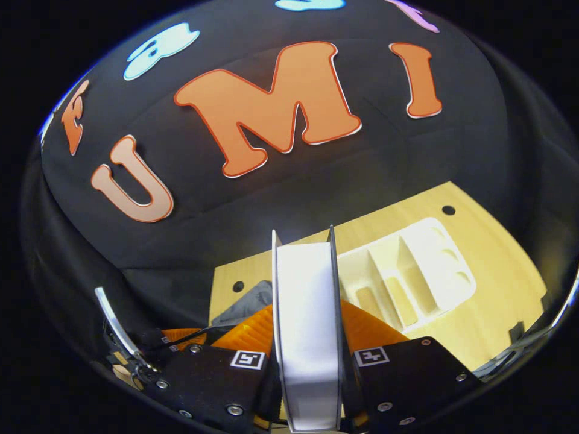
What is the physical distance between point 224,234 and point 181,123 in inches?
16.30

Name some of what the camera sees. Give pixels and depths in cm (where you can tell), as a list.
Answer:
- white bookshelf [415,271]: 36.7 cm
- table [494,283]
- schoolbag [253,298]: 56.9 cm

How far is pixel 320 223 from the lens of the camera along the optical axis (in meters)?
0.665

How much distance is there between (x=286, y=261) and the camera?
0.113 m

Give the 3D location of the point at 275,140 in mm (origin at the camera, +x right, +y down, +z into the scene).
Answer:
(-32, -190, 396)

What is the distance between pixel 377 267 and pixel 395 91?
49.1cm

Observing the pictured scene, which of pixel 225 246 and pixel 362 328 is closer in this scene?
pixel 362 328

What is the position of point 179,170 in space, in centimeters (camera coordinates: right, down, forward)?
(-26.7, -12.8, 40.2)

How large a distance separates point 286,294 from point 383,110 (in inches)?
19.28

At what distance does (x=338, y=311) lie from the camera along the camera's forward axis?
94 mm

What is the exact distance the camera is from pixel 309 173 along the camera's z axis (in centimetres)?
48.7

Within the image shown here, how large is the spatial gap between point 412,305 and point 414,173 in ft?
1.582

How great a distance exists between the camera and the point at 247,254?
72.3 cm

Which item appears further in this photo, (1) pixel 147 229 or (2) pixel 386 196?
(2) pixel 386 196

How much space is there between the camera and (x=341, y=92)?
1.055 feet

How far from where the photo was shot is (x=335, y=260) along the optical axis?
0.110 meters

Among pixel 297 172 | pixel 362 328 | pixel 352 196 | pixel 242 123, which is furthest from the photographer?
pixel 352 196

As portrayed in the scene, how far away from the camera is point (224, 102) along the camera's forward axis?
303 millimetres
